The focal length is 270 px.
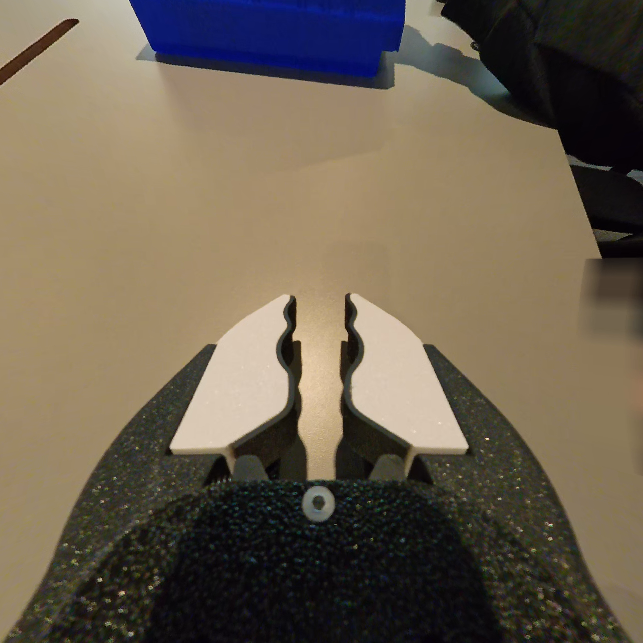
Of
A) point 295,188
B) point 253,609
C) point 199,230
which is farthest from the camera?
point 295,188

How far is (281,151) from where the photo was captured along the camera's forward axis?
0.842 feet

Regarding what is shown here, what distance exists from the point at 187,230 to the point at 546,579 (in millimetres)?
247

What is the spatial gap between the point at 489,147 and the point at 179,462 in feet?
1.188

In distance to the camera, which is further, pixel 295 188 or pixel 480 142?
pixel 480 142

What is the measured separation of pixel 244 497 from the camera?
51 millimetres

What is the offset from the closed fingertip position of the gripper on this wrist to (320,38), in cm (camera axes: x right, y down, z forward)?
(0.0, -29.1, 14.2)

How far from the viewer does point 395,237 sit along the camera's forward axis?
21.9 cm

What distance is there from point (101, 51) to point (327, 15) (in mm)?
268

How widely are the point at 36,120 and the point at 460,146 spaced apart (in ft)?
1.356

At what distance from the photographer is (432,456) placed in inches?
2.46

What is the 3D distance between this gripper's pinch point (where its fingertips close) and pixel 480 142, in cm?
27.4

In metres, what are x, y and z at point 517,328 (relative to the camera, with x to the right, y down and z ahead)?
(0.137, 0.005, 0.189)

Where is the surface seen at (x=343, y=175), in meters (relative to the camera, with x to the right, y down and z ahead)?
(0.020, -0.134, 0.247)

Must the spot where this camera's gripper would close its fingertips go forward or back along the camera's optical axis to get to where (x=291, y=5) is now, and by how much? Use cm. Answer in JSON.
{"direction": "forward", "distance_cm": 12.1}

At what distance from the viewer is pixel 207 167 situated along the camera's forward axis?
0.794 feet

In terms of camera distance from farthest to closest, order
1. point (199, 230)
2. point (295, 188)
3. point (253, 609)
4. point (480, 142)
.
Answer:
point (480, 142), point (295, 188), point (199, 230), point (253, 609)

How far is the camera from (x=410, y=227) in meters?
0.224

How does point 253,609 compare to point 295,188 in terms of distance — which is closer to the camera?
point 253,609

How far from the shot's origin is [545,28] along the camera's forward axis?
24.7 cm

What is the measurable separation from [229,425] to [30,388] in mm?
171

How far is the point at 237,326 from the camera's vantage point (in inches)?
4.07

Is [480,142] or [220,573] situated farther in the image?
[480,142]

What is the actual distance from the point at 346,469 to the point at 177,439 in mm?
109

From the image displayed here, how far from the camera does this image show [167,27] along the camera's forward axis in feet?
0.968

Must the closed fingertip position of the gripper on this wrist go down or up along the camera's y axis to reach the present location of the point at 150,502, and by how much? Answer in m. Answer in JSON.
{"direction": "down", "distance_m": 0.045}

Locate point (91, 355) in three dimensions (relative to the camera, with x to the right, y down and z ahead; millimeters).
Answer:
(-142, 21, 166)
